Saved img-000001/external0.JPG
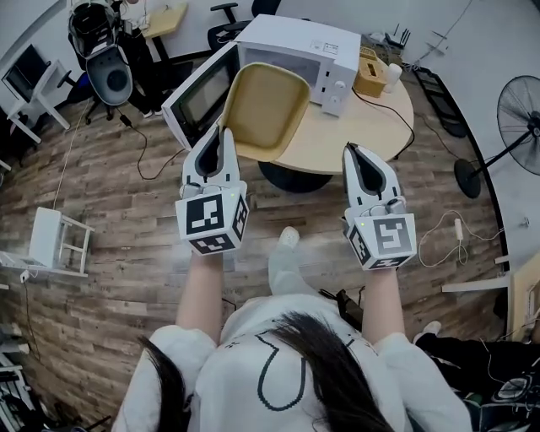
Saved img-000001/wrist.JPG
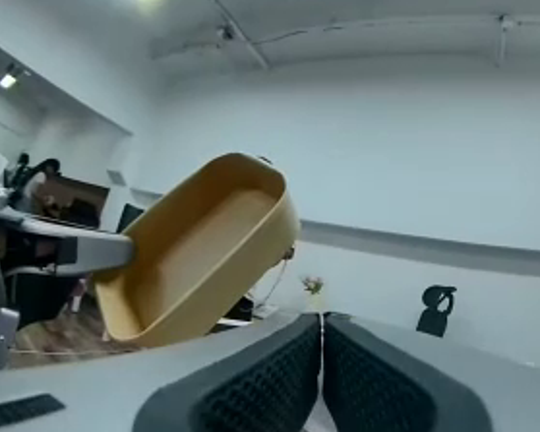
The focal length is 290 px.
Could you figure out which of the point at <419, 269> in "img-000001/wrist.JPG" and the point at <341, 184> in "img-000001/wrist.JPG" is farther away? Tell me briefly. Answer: Probably the point at <341, 184> in "img-000001/wrist.JPG".
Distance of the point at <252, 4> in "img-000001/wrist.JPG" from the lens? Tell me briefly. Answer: The point at <252, 4> in "img-000001/wrist.JPG" sits about 2.38 m away.
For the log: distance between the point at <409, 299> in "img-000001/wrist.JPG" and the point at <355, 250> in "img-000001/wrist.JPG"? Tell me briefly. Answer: About 0.53 m, straight-line.
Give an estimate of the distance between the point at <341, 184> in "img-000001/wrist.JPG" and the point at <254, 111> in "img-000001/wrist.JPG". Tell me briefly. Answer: Around 1.27 m.
